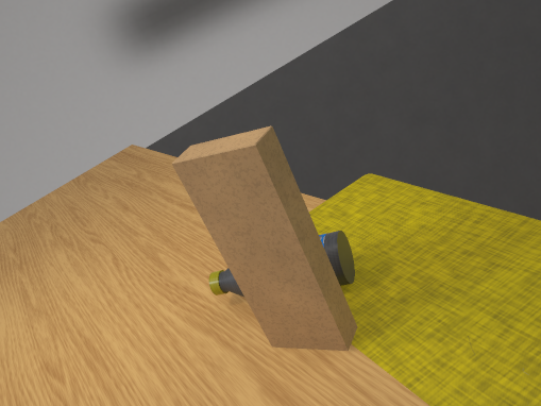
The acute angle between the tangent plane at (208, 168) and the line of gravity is 0 degrees.
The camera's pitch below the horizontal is 24 degrees.
